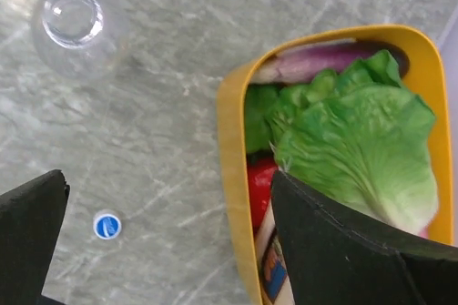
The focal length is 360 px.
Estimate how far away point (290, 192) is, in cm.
12.3
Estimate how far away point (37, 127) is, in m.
0.378
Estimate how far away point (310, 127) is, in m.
0.288
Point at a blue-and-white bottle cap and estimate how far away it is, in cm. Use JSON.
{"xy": [106, 223], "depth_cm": 39.1}
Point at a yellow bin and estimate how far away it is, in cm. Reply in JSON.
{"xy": [424, 77], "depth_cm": 34.2}
